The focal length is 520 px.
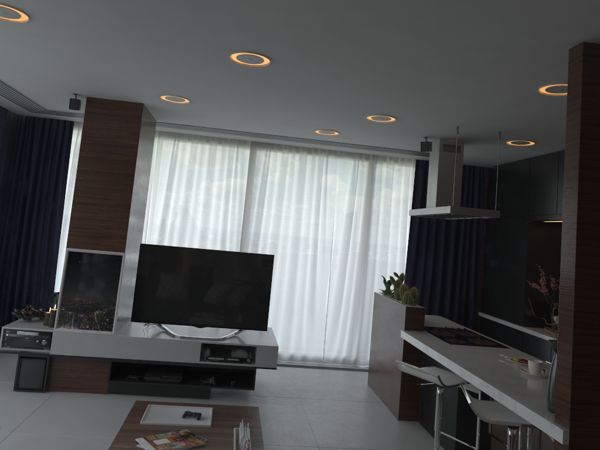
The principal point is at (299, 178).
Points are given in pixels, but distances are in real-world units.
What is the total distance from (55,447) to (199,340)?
1.42m

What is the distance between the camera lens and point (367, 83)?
3472 millimetres

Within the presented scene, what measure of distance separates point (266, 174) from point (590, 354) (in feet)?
14.2

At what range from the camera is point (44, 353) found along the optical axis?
14.3ft

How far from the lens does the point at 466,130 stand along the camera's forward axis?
15.1ft

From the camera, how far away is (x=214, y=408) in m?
3.36

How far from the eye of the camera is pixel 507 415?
283 centimetres

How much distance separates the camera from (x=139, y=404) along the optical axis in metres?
3.31

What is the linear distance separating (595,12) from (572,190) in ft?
2.62

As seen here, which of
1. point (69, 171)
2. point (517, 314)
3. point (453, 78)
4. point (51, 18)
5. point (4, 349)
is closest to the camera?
point (51, 18)

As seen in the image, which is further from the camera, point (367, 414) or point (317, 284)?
point (317, 284)

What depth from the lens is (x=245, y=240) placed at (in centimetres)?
615

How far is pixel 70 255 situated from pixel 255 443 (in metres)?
2.50

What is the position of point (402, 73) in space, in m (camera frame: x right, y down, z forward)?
(0.64, -0.65, 3.20)

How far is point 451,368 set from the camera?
3454mm

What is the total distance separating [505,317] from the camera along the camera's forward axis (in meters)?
5.74

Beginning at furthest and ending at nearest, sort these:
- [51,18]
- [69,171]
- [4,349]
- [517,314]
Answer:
1. [69,171]
2. [517,314]
3. [4,349]
4. [51,18]

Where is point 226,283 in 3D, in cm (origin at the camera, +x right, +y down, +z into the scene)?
(-68, 97, 478)

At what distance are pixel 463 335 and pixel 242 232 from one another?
2.77 m

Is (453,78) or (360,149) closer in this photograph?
(453,78)

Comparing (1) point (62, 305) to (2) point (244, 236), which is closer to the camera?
(1) point (62, 305)

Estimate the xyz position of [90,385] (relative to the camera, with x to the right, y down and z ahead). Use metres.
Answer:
(-1.79, 1.77, 4.42)

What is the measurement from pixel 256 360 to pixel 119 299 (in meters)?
1.31
